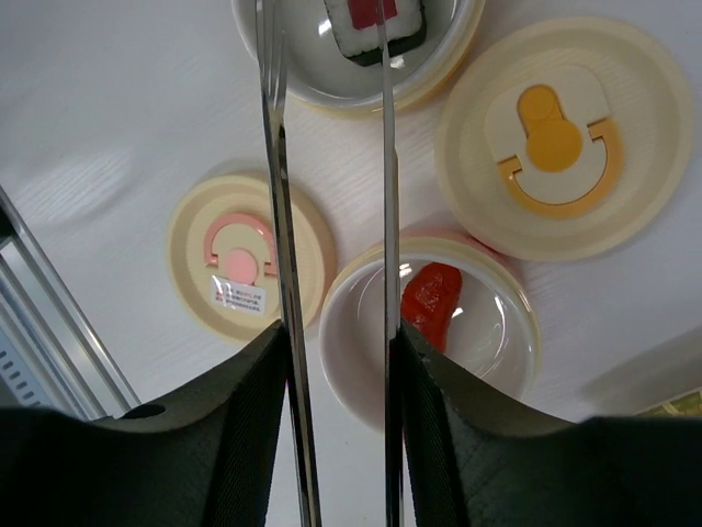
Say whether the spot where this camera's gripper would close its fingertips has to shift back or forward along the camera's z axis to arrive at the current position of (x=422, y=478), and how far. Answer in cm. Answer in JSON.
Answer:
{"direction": "back", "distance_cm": 6.1}

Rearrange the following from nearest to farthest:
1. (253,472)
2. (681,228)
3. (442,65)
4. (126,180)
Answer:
(253,472)
(442,65)
(681,228)
(126,180)

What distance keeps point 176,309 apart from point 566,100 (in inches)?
11.20

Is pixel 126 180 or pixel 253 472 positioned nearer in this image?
pixel 253 472

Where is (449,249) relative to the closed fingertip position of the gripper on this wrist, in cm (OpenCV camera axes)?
(5.1, -2.8, 5.6)

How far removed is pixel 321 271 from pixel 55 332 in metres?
0.26

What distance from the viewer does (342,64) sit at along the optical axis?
8.91 inches

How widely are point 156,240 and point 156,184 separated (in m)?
0.04

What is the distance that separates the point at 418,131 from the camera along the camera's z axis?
0.24 metres

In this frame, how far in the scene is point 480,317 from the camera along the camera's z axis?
0.25 metres

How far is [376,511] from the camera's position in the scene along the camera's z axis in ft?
1.05

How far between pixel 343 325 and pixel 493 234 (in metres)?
0.09

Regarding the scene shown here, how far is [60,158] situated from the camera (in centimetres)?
31.3

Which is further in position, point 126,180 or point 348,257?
point 126,180

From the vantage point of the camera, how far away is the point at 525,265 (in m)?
0.24

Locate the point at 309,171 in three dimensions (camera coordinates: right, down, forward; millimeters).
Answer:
(-25, -58, 262)

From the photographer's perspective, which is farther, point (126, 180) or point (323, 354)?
point (126, 180)

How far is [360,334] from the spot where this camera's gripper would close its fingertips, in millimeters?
106

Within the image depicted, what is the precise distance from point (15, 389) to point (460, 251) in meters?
0.43

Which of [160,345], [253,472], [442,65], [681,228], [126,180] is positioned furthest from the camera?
[160,345]

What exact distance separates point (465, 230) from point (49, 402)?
1.308 ft

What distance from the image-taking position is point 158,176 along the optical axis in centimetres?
29.3

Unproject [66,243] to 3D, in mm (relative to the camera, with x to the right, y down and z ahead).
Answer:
(-223, -19, 334)

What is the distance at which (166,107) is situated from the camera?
0.28m

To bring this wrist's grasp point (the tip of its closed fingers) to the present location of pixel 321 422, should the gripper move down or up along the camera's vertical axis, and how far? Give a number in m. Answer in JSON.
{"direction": "down", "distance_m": 0.093}

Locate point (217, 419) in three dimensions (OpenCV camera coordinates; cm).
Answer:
(-2.1, 2.4, 6.6)

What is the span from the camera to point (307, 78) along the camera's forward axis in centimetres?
22.2
